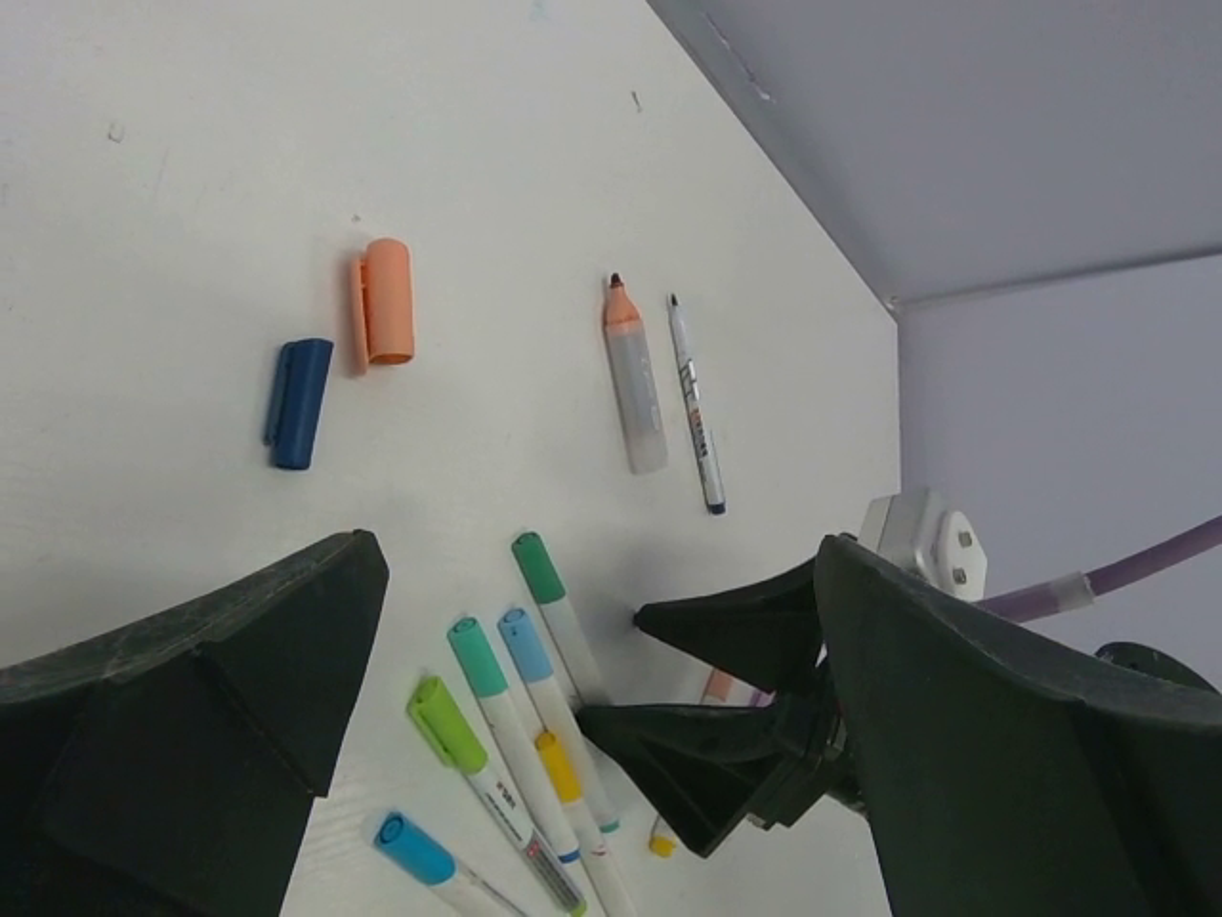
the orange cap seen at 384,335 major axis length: 41 millimeters
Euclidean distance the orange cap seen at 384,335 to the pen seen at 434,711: 132 millimeters
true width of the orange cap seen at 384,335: 19 millimeters
